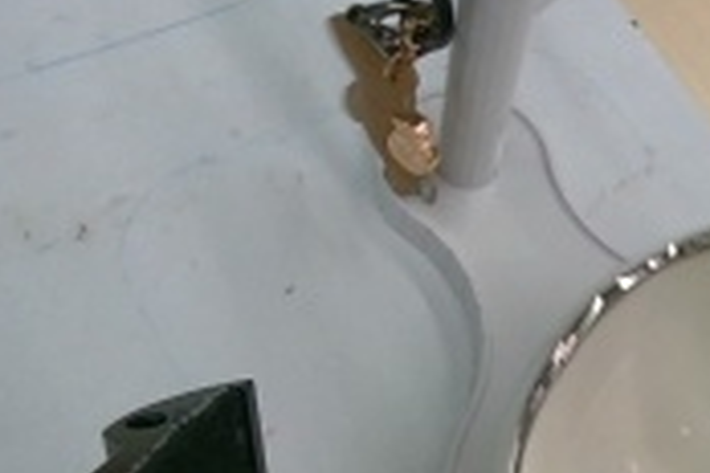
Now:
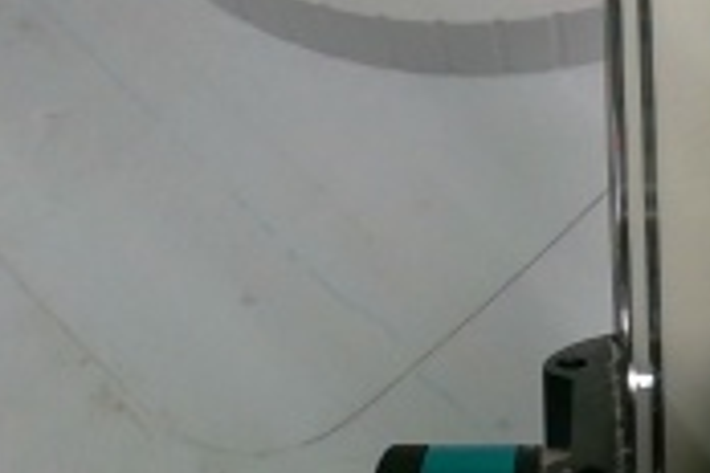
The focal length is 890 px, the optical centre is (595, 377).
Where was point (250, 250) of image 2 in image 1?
out of view
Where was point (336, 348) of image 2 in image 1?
out of view
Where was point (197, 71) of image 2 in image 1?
out of view
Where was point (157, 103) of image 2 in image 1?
out of view
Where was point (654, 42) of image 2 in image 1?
out of view
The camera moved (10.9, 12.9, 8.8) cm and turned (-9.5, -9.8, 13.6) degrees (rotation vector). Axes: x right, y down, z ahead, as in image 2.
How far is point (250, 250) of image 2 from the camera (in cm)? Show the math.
Same point in image 1: out of view, so can't triangulate
Depth by eye ≈ 15.4 cm
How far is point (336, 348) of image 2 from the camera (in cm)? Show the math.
Same point in image 1: out of view, so can't triangulate
Depth by eye ≈ 15.1 cm
